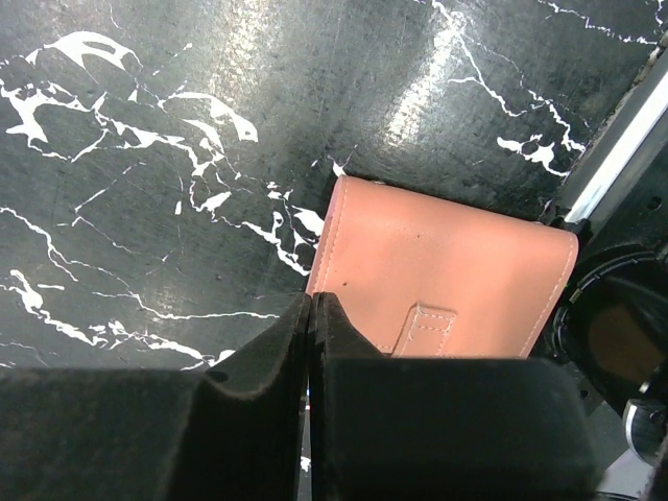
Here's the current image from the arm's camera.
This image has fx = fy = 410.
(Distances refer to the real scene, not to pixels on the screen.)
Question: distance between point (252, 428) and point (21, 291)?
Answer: around 19 centimeters

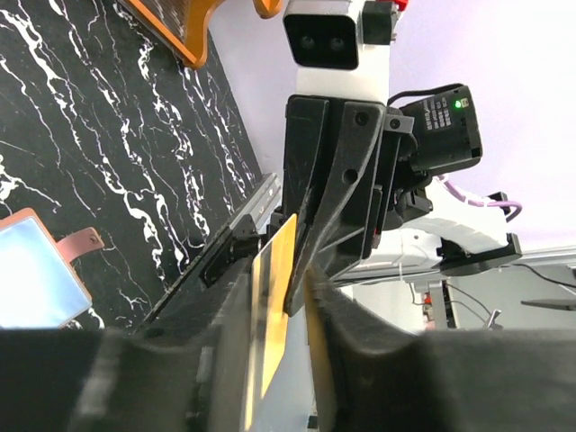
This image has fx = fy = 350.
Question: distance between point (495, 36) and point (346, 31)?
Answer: around 56 centimeters

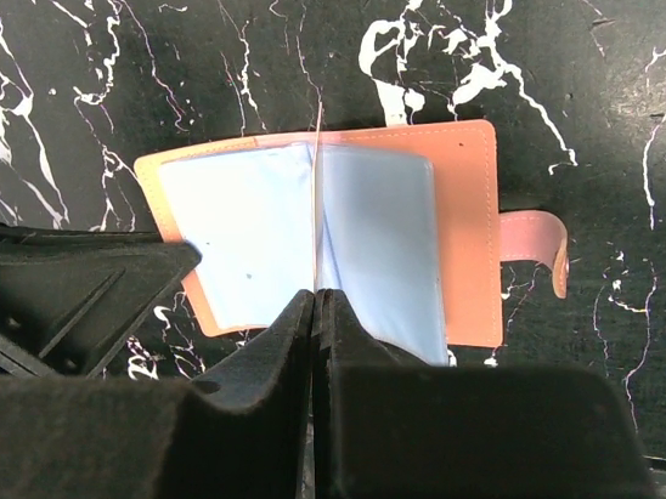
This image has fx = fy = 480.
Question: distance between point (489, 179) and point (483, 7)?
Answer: around 6 centimeters

